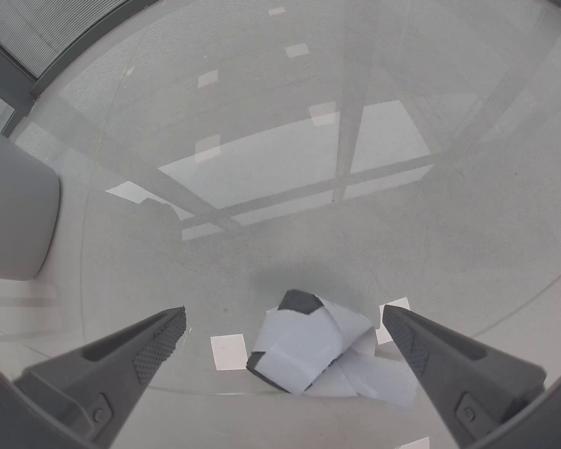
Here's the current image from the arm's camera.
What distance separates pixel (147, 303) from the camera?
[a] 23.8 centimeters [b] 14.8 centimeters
[b]

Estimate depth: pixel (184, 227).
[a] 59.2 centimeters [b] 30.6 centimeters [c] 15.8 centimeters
[c]

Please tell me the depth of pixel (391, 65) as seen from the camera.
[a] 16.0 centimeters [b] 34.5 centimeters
[a]

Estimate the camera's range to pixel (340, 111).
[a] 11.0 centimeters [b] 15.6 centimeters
[b]

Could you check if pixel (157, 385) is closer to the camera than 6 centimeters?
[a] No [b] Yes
[a]

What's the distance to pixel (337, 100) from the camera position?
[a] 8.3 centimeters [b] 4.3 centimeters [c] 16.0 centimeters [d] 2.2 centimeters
[c]

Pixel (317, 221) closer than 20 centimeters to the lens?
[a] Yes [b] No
[a]

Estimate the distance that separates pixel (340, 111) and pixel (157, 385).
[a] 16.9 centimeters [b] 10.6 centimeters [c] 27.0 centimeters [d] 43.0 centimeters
[c]

